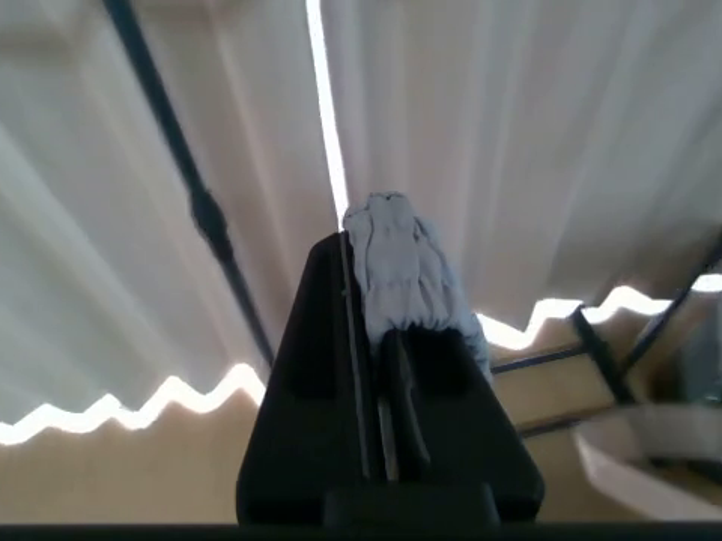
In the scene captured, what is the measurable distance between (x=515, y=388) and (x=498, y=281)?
1.005 feet

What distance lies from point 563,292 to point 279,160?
79.8cm

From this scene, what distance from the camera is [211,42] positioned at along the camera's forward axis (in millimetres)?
610

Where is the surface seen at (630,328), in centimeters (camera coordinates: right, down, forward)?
(67.9, 14.6, 129.8)

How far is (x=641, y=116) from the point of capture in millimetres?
810

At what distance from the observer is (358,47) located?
1.971ft

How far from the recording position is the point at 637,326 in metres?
1.300

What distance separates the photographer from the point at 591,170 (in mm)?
887

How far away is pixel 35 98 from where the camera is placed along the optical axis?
571mm

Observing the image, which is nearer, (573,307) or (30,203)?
(30,203)

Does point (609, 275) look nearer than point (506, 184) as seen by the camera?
No

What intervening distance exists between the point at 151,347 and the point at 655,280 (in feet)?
3.972

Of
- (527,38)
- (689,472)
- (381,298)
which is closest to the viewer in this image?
(381,298)

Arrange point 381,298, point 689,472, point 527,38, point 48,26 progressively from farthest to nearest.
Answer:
point 689,472 → point 527,38 → point 48,26 → point 381,298

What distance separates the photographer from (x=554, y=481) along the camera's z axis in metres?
1.112

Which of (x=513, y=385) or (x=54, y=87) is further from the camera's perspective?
(x=513, y=385)

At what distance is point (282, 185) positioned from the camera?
2.634 feet

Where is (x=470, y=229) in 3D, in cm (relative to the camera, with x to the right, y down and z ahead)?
(20.4, -7.9, 95.4)

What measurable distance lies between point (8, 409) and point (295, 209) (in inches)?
38.38

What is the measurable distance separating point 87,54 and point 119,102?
72 mm

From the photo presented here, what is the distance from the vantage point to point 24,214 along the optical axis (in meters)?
0.732

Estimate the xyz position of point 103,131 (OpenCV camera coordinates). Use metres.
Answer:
(-0.361, -0.195, 0.662)

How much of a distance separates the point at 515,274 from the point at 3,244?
981 mm
